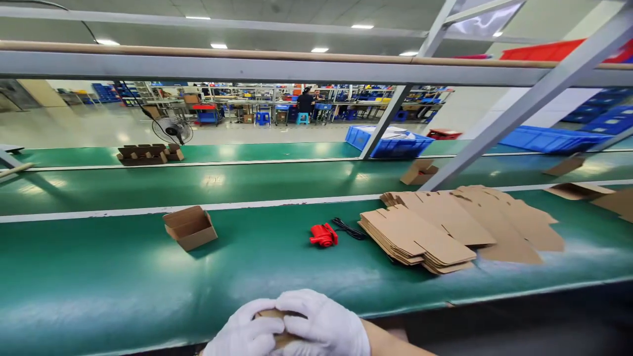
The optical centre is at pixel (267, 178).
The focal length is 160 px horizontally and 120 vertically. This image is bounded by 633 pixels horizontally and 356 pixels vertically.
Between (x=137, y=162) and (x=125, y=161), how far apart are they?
5.9 centimetres

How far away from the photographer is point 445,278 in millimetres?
400

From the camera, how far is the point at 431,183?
663 mm

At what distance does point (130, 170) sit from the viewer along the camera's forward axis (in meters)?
0.911

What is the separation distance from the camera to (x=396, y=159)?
114.5 cm

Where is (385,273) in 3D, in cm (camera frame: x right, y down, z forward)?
(30.9, 33.0, 40.9)

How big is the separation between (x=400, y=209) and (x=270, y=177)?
0.648 meters

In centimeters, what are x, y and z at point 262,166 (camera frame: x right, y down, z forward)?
(-3.6, -9.8, 98.8)

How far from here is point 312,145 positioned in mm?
6239

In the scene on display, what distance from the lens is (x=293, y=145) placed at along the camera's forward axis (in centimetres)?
508.9

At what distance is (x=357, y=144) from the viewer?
4.024ft

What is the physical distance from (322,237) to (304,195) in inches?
20.60

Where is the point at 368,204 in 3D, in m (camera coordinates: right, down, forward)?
(0.399, 0.137, 0.619)

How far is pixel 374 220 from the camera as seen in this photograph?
475 millimetres

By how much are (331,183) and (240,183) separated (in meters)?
0.566

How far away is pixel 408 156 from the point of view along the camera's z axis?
1.139 metres

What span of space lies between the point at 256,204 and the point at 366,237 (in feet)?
1.285

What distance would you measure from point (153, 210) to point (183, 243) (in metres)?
0.266
